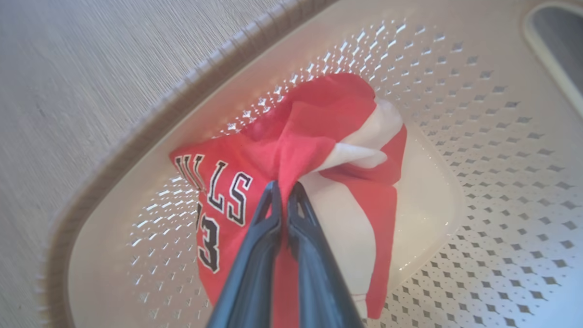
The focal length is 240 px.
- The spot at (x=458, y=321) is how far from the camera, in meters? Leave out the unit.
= 0.172
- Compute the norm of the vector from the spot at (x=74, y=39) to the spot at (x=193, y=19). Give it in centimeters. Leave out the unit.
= 14.0
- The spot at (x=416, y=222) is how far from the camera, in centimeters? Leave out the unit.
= 23.2
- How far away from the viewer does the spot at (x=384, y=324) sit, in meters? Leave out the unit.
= 0.209
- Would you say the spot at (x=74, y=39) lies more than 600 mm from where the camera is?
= nope
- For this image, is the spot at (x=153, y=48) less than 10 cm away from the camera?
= nope
